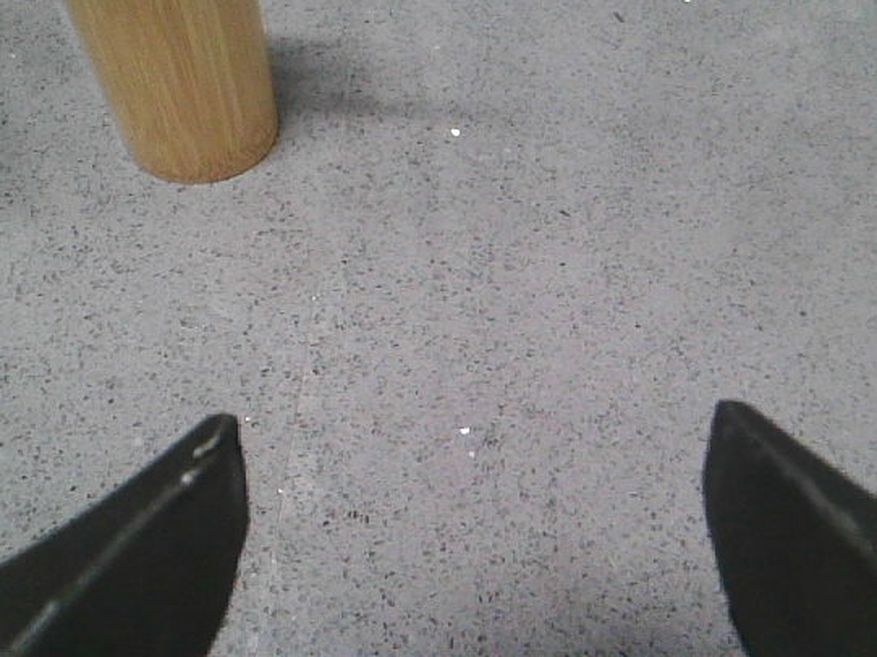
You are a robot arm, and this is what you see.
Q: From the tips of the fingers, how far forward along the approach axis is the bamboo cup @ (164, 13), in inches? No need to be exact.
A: Around 9 inches
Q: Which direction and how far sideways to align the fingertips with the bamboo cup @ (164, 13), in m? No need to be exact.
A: 0.13 meters left
